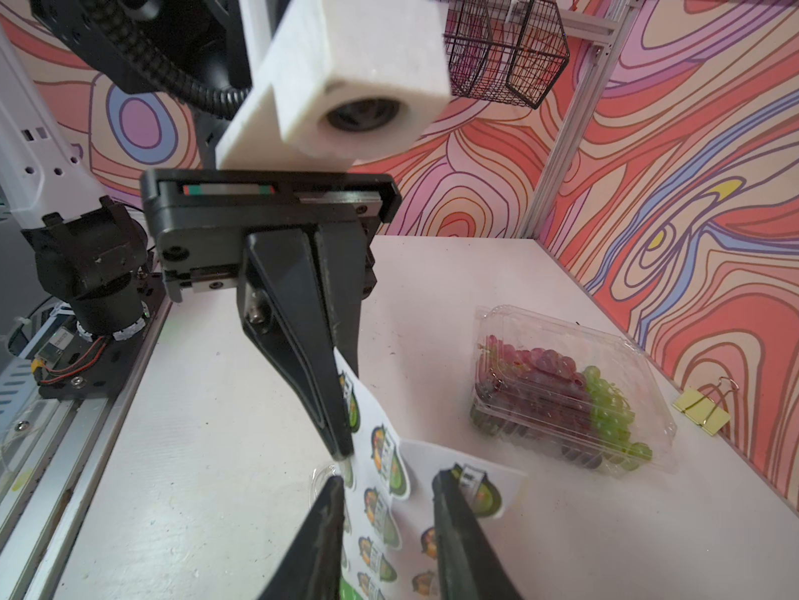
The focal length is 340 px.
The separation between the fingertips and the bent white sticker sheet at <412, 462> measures 0.9 cm.
